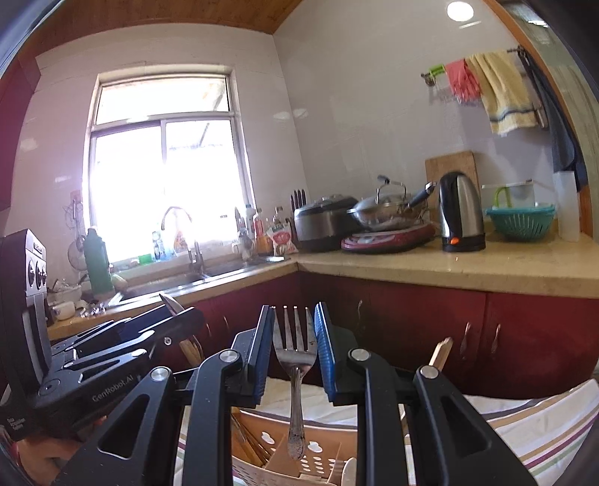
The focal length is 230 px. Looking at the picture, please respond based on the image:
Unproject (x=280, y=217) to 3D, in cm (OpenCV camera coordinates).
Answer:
(-6.7, -22.7, 131.5)

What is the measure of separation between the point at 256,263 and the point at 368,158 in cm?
86.5

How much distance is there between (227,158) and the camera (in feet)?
4.934

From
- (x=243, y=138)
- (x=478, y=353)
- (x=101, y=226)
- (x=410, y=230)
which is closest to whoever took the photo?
(x=478, y=353)

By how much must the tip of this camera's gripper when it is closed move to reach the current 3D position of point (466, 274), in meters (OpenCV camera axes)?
(0.369, 0.003, 0.256)

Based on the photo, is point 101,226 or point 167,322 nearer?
point 167,322

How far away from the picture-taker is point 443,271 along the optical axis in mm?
434

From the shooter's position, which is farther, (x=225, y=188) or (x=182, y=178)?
(x=225, y=188)

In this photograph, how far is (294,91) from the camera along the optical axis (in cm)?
153.7

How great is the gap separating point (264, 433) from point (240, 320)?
636 millimetres

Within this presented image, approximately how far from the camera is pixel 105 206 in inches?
41.87

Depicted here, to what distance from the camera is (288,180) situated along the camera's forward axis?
1.632m

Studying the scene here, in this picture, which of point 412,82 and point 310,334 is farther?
point 412,82

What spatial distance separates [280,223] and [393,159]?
2.380 ft

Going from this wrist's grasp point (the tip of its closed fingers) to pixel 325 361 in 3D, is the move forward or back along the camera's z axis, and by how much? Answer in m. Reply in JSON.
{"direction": "back", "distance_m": 0.046}

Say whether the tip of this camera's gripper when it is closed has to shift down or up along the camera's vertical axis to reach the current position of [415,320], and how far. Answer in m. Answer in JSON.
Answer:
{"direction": "down", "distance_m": 0.134}

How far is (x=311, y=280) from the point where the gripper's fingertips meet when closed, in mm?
785

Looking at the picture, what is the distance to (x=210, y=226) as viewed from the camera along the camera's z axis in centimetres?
141.8

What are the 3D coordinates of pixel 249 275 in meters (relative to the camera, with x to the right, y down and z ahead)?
(-0.163, 0.072, 0.851)

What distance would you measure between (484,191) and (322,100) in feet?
3.996

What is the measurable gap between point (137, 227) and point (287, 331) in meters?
1.446

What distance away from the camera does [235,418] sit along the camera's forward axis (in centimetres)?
20.9

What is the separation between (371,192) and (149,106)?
166.6 cm

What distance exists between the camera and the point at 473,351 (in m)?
0.378

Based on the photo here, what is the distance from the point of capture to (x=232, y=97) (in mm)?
1448

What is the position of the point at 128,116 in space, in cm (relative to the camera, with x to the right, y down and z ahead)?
(-116.2, -99.3, 108.0)

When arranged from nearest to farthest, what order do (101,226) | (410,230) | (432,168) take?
(410,230) → (432,168) → (101,226)
